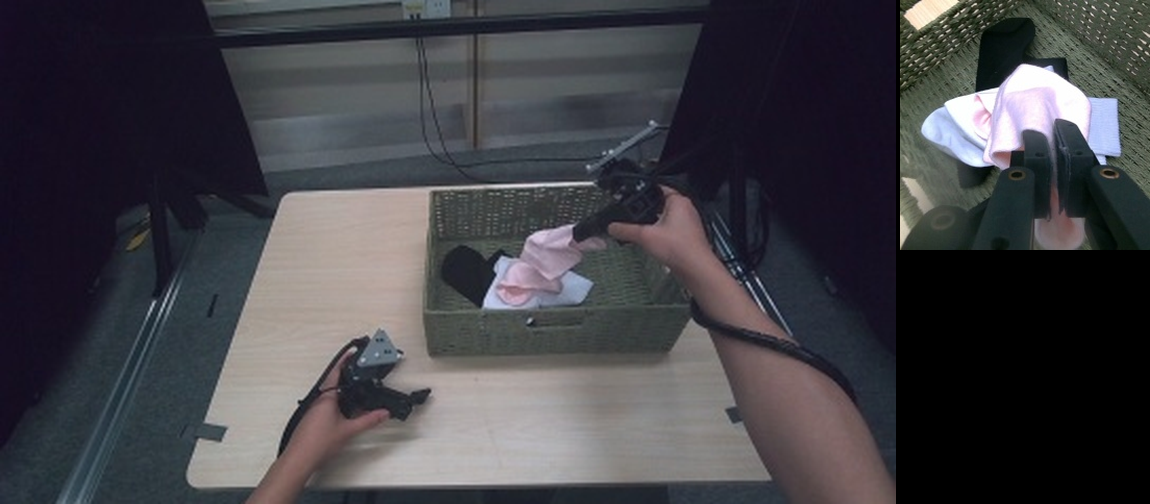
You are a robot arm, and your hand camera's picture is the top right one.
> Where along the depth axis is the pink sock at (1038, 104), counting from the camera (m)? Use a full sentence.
Relative to the camera, the pink sock at (1038, 104) sits at a depth of 0.12 m.
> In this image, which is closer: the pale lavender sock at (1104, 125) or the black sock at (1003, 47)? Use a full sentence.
The pale lavender sock at (1104, 125) and the black sock at (1003, 47) differ in depth, and the closer of them is the pale lavender sock.
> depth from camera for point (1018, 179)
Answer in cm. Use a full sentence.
The camera sees point (1018, 179) at a depth of 7 cm.
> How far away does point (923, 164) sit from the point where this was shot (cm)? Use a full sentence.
Point (923, 164) appears at a camera distance of 24 cm.
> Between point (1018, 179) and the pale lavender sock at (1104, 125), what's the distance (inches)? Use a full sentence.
The actual distance between point (1018, 179) and the pale lavender sock at (1104, 125) is close to 8 in.
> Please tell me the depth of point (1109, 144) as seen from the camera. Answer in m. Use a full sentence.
Point (1109, 144) lies at roughly 0.24 m from the camera.
